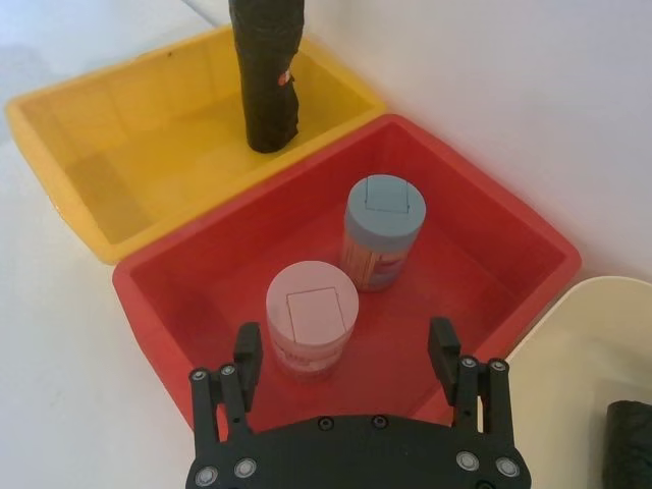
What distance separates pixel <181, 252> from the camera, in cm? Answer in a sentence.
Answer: Along the camera's viewing axis, pixel <181, 252> is 25.3 centimetres out.
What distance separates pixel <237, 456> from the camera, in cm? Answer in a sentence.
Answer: Along the camera's viewing axis, pixel <237, 456> is 10.3 centimetres out.
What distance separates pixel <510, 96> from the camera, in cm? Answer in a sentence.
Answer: Along the camera's viewing axis, pixel <510, 96> is 27.1 centimetres out.
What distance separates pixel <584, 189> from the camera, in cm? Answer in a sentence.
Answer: Along the camera's viewing axis, pixel <584, 189> is 26.7 centimetres out.
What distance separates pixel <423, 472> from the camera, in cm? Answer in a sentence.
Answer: Along the camera's viewing axis, pixel <423, 472> is 9.7 centimetres out.
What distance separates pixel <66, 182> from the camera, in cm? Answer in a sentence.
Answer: Along the camera's viewing axis, pixel <66, 182> is 26.4 centimetres out.
